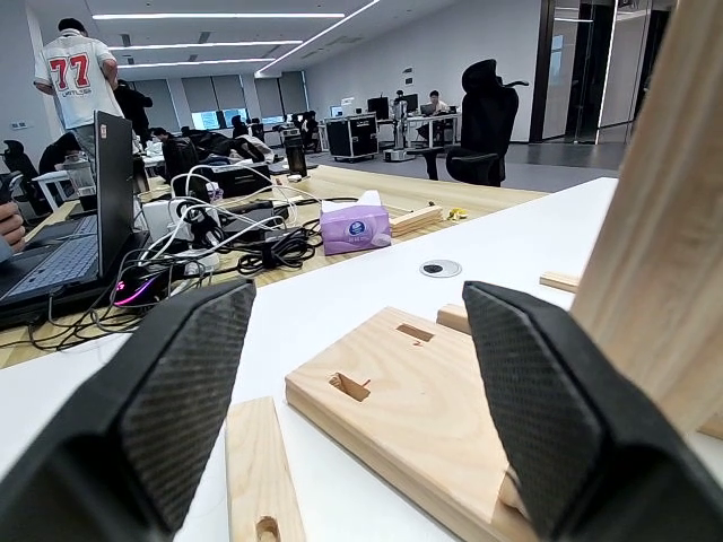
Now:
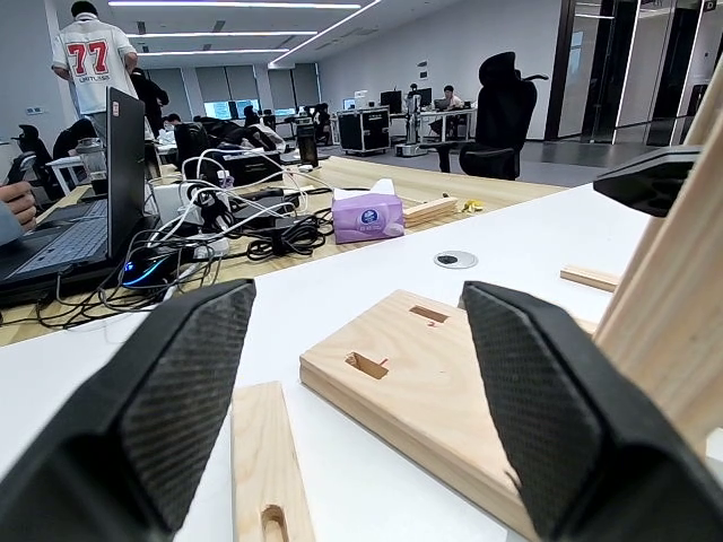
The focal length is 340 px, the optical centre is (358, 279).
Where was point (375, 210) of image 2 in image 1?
[362, 222]
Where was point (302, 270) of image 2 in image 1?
[292, 283]
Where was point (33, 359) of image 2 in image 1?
[28, 382]
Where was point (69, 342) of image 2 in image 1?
[63, 364]
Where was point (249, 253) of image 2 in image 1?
[239, 268]
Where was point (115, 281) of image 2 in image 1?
[107, 301]
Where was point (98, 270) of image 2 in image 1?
[90, 290]
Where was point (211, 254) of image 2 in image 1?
[202, 270]
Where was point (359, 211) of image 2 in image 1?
[347, 223]
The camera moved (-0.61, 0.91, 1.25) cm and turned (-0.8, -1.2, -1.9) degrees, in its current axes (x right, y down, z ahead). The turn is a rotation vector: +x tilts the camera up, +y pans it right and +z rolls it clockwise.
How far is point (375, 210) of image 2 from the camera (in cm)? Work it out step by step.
Same point in image 1: (362, 222)
Lens distortion: small
With the camera's turn undone = (362, 222) rotated by (0.8, 1.2, 1.9) degrees = (371, 217)
Parallax in y = 217 - 210 = 7 px, too small to triangulate
Depth: about 55.5 cm
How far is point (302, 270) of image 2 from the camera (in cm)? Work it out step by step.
Same point in image 1: (292, 283)
Lens distortion: small
With the camera's turn undone = (292, 283) rotated by (0.8, 1.2, 1.9) degrees = (299, 276)
Parallax in y = 276 - 270 = 6 px, too small to triangulate
Depth: about 47.6 cm
